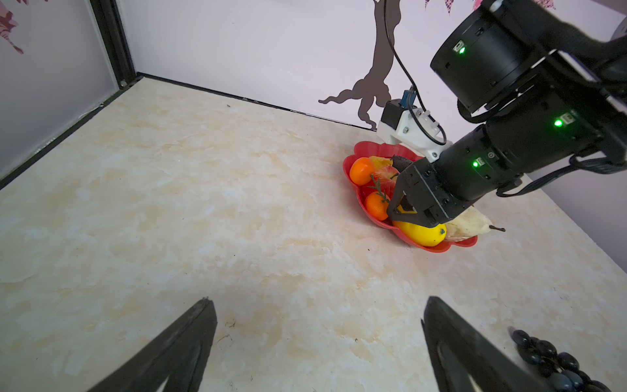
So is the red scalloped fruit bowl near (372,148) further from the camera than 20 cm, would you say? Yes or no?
yes

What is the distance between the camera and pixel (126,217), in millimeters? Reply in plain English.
Measured from the camera, pixel (126,217) is 275 mm away.

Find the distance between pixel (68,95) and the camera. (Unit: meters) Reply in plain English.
Seen from the camera, pixel (68,95) lies at a depth of 0.381 m.

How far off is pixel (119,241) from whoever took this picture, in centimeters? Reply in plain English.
Pixel (119,241) has a depth from the camera of 25.4 cm.

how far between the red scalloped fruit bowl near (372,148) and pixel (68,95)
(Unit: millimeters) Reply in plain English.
The straight-line distance between the red scalloped fruit bowl near (372,148) and pixel (68,95) is 561 mm.

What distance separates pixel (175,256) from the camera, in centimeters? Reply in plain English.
The distance from the camera to pixel (175,256) is 26.0 cm.

